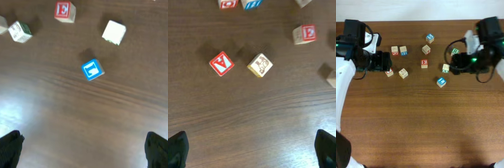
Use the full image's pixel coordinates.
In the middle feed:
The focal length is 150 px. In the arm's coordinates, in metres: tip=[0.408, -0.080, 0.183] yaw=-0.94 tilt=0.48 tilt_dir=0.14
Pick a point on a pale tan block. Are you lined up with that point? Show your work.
Pale tan block: at (259, 65)
Where the gripper would land: (227, 98)
Gap right in the picture: about 0.054 m
Gap up in the picture: about 0.061 m
Picture right, in the arm's axes = (cos(yaw), sin(yaw)) = (cos(-0.94), sin(-0.94)) = (0.590, -0.808)
Picture up, in the arm's axes = (-sin(yaw), cos(yaw)) = (0.808, 0.590)
Move = gap right * picture right + gap up * picture up = 0.054 * (0.590, -0.808) + 0.061 * (0.808, 0.590) = (0.081, -0.008) m
New position = tip + move = (0.408, -0.080) + (0.081, -0.008) = (0.489, -0.088) m
Distance to move = sqrt(0.081^2 + (-0.008)^2) = 0.081 m
Lined up (within 0.02 m)? 0.081 >= 0.02, so no
